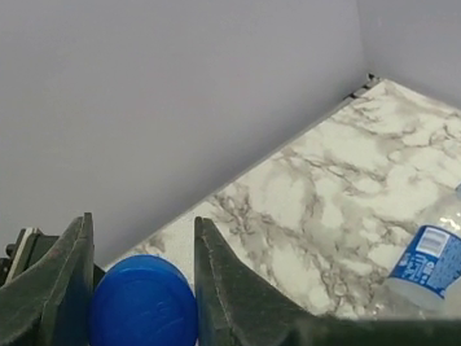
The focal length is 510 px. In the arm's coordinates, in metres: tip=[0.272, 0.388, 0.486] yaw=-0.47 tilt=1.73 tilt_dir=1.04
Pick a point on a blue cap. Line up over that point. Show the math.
Blue cap: at (143, 320)
Spot straight below the gripper: below the image
Gap right in the image ≈ 0.002 m
Gap up in the image ≈ -0.034 m (measured in the arm's xy plane; from this camera angle, the point appears above the landing spot)
Image right, in the arm's axes = (cos(yaw), sin(yaw)) = (cos(-0.47), sin(-0.47)) = (0.892, -0.453)
Image up, in the arm's axes = (-sin(yaw), cos(yaw)) = (0.453, 0.892)
Move = gap right * image right + gap up * image up = 0.002 * (0.892, -0.453) + (-0.034) * (0.453, 0.892) = (-0.014, -0.031) m
New position = tip + move = (0.272, 0.388) + (-0.014, -0.031) = (0.258, 0.357) m
Distance to move = sqrt((-0.014)^2 + (-0.031)^2) = 0.034 m
Lined up already (within 0.02 m)? 0.034 >= 0.02, so no
